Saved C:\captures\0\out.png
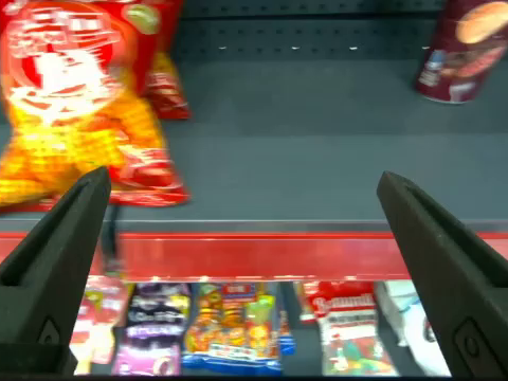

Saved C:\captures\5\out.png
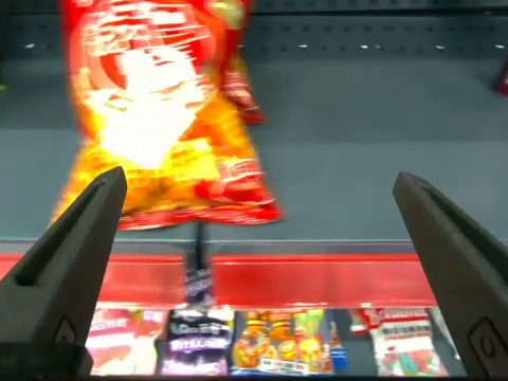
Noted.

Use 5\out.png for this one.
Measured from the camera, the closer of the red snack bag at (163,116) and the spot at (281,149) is the red snack bag at (163,116).
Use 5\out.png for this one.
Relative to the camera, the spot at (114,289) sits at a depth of 19.3 cm.
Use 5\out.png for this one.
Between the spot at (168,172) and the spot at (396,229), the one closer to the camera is the spot at (168,172).
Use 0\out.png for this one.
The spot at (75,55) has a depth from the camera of 20.4 cm.
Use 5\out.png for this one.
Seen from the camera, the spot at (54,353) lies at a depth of 5.9 cm.
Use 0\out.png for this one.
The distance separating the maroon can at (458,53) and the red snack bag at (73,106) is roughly 31.2 cm.
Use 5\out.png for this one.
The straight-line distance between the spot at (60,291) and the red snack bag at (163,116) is 12.1 cm.
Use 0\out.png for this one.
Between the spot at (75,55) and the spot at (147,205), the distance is 10.3 cm.
